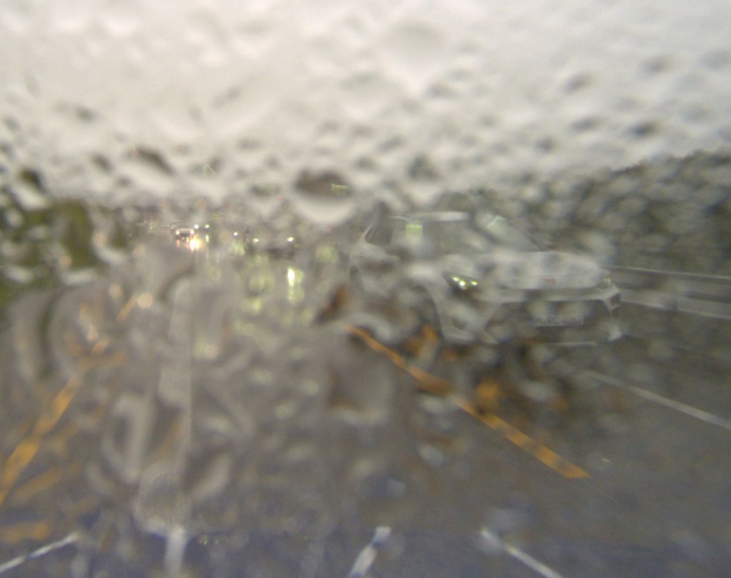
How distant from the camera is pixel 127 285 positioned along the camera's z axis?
48.6 feet

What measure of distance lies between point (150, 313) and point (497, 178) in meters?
6.39

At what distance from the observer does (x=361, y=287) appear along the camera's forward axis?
30.5 ft

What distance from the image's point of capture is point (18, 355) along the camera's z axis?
679cm

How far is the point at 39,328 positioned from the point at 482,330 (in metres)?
6.53

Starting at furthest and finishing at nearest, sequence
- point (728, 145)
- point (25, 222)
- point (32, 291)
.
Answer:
1. point (728, 145)
2. point (25, 222)
3. point (32, 291)

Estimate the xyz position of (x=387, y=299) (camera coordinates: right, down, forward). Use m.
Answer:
(0.16, 0.13, 8.11)

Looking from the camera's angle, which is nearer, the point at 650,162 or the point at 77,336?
the point at 77,336

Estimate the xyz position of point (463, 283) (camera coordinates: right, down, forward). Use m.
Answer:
(0.94, -0.08, 7.20)

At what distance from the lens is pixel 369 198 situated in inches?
1794

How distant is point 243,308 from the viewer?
11105mm

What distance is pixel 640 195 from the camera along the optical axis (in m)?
56.9

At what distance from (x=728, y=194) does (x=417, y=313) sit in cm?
5116

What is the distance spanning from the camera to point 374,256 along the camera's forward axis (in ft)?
27.4

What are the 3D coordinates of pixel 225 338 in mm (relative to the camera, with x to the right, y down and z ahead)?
(-2029, 724, 8332)

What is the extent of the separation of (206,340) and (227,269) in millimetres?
11368

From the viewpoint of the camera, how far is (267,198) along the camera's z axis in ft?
205

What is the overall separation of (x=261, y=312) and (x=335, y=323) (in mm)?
1626

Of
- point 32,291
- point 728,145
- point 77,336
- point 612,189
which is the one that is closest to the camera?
point 77,336

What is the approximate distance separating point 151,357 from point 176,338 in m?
1.17

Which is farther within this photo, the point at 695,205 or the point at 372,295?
the point at 695,205

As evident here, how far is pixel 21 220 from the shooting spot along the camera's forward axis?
153ft

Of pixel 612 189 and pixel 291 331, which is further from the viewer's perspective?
pixel 612 189
